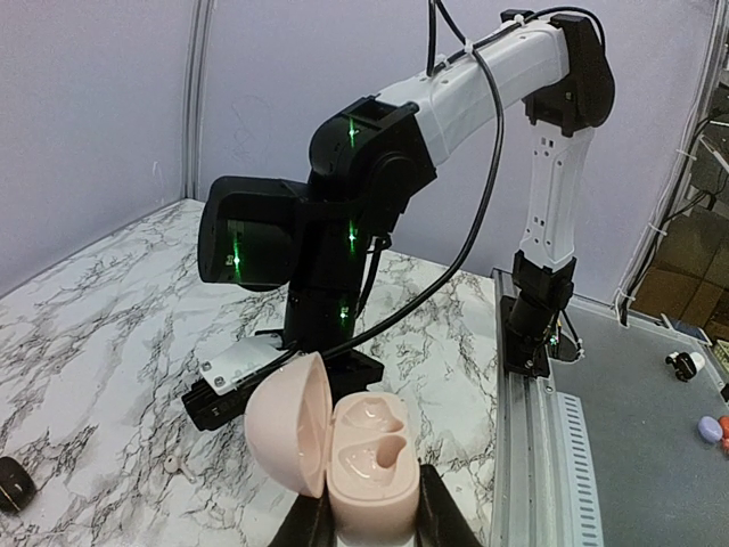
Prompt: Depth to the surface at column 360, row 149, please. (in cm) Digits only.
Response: 22.8

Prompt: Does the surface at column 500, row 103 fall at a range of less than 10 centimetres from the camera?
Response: No

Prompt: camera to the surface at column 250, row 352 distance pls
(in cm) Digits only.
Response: 26.9

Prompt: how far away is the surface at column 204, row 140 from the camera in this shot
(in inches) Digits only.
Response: 31.6

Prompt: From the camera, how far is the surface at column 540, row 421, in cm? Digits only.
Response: 41.3

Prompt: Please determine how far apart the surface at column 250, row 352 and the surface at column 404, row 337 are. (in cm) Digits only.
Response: 27.6

